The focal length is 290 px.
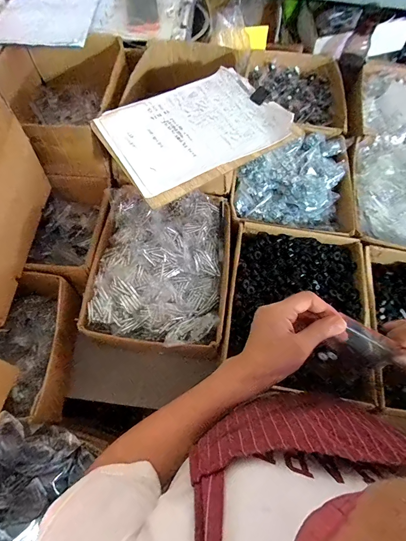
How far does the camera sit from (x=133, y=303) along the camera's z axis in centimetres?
52.5

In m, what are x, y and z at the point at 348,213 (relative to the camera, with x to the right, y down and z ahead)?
(0.316, -0.123, 0.654)

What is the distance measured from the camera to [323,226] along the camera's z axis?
66.3 cm

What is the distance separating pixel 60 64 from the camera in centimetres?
71.5

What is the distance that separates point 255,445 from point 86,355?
1.441ft

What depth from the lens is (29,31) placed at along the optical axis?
644mm

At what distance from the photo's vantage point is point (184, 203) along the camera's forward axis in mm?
631

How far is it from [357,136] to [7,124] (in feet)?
2.479

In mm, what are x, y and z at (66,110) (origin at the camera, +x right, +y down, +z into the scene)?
(-358, -419, 766)

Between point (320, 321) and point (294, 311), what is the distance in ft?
0.114

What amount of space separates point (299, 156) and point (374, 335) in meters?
0.504

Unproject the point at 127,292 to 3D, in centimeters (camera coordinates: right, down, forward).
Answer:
(-13.7, 3.9, 52.6)

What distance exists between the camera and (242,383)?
0.337m

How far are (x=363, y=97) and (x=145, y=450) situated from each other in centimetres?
105.1

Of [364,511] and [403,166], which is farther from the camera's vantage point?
[403,166]

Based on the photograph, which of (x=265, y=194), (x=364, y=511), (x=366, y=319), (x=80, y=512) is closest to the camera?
(x=364, y=511)

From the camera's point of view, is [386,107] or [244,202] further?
[386,107]

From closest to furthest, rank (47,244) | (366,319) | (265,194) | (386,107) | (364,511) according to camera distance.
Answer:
(364,511)
(366,319)
(47,244)
(265,194)
(386,107)

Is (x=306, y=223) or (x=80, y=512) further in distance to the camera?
(x=306, y=223)

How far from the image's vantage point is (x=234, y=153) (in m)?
0.518

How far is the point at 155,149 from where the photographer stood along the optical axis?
0.515 m

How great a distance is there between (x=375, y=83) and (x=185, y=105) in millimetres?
663

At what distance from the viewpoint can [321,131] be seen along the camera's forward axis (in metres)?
0.745
